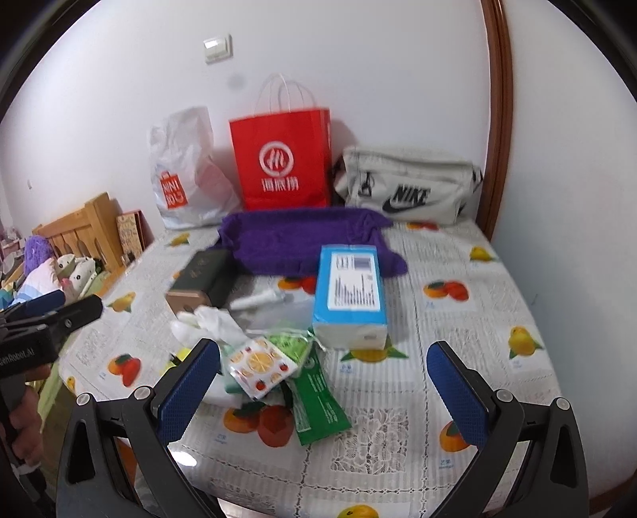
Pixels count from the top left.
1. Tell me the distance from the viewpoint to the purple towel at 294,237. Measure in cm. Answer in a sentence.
The depth of the purple towel at 294,237 is 53.8 centimeters.
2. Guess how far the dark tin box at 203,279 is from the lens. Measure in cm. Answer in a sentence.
The dark tin box at 203,279 is at a depth of 34.2 centimeters.
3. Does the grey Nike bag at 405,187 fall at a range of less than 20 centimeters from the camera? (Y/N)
N
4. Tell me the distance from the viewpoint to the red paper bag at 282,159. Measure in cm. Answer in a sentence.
From where the picture was taken, the red paper bag at 282,159 is about 53.9 centimeters away.
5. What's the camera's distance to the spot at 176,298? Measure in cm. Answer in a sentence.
The distance from the camera to the spot at 176,298 comes out to 32.3 centimeters.
